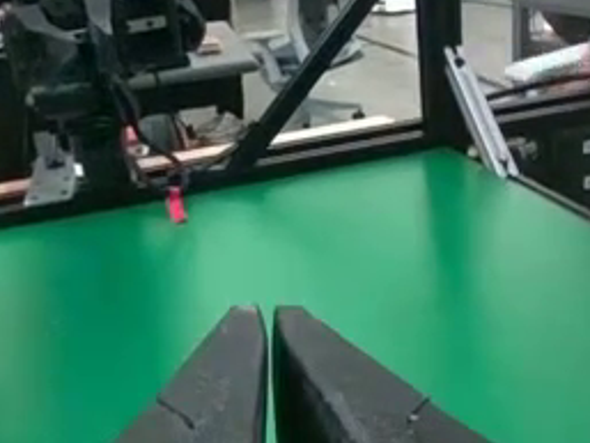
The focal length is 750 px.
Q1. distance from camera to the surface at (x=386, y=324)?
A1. That's 48cm.

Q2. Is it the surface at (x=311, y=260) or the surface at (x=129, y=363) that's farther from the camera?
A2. I'd go with the surface at (x=311, y=260).

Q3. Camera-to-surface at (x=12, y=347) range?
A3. The camera is 50cm from the surface at (x=12, y=347).

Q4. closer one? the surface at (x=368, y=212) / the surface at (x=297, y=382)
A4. The surface at (x=297, y=382) is closer to the camera.

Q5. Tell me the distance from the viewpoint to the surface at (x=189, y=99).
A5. The surface at (x=189, y=99) sits about 113cm away.

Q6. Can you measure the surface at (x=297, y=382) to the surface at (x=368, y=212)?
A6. Best guess: 59cm.

